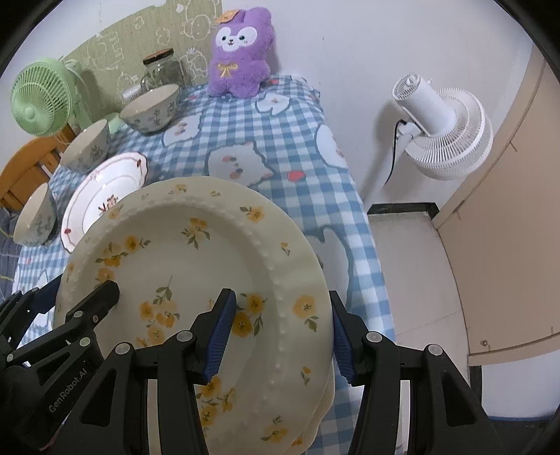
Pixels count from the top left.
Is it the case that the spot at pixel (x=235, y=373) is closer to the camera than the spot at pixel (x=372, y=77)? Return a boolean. true
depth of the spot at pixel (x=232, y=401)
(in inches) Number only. 3.5
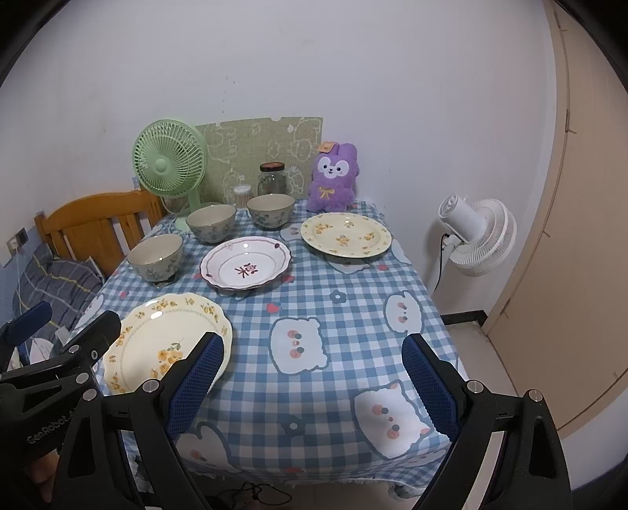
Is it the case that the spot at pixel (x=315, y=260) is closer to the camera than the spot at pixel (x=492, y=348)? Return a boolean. true
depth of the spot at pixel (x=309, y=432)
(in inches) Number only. 9.1
